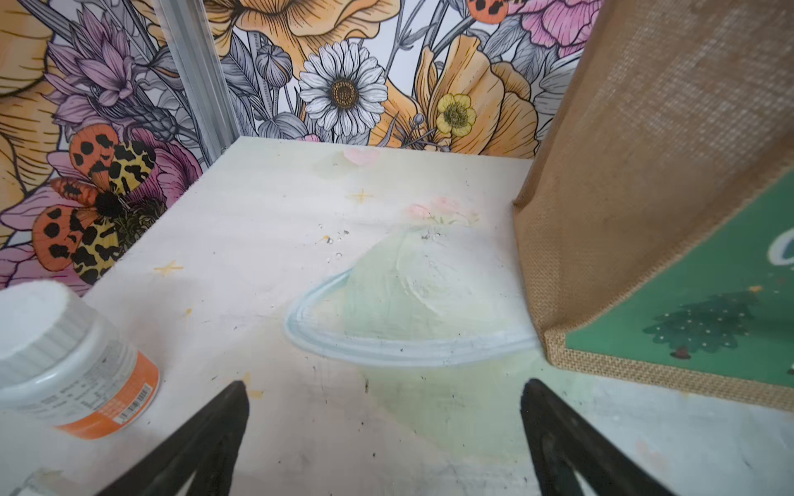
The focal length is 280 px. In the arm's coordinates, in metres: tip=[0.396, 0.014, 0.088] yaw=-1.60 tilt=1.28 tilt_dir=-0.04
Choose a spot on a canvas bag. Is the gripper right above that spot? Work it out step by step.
Canvas bag: pixel (668, 145)
Where the gripper would land: (382, 455)
Offset right in the picture ≈ 0.122 m
Offset up in the picture ≈ 0.083 m
Picture right, in the arm's axes = (cos(yaw), sin(yaw)) = (cos(-1.60), sin(-1.60)) = (-0.029, -1.000)
Picture up, in the arm's axes = (-sin(yaw), cos(yaw)) = (1.000, -0.029)
Move = offset right × picture right + offset up × picture up = 0.122 × (-0.029, -1.000) + 0.083 × (1.000, -0.029) = (0.079, -0.124) m
Goal = tip + move = (0.396, 0.014) + (0.079, -0.124) = (0.475, -0.110) m
Distance to move = √(0.079² + (-0.124)²) = 0.147 m
Lined up (within 0.02 m)? 0.147 ≥ 0.02, so no
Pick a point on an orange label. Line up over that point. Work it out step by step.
Orange label: pixel (130, 400)
Where the gripper would land: (382, 455)
Offset right in the picture ≈ -0.138 m
Offset up in the picture ≈ 0.019 m
Picture right, in the arm's axes = (cos(yaw), sin(yaw)) = (cos(-1.60), sin(-1.60)) = (-0.029, -1.000)
Picture up, in the arm's axes = (-sin(yaw), cos(yaw)) = (1.000, -0.029)
Move = offset right × picture right + offset up × picture up = -0.138 × (-0.029, -1.000) + 0.019 × (1.000, -0.029) = (0.023, 0.137) m
Goal = tip + move = (0.396, 0.014) + (0.023, 0.137) = (0.419, 0.151) m
Distance to move = √(0.023² + 0.137²) = 0.139 m
Lined up to begin with (within 0.02 m)? 0.139 ≥ 0.02, so no
